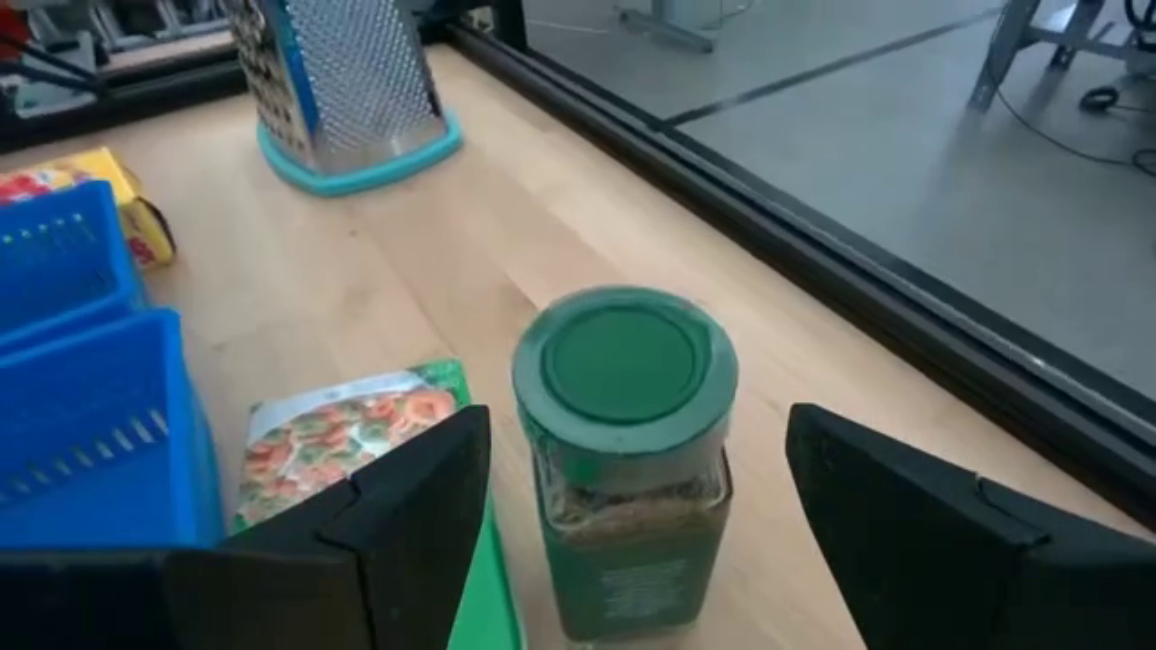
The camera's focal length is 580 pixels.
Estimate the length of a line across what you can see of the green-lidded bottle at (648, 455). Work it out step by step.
Real span: about 4.0 cm
Edges: (534, 478), (726, 440)
Apparent span = sqrt((726 - 534)^2 + (478 - 440)^2) = 196 px
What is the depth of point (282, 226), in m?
0.344
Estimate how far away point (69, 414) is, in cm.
21.0
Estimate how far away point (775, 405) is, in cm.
23.5
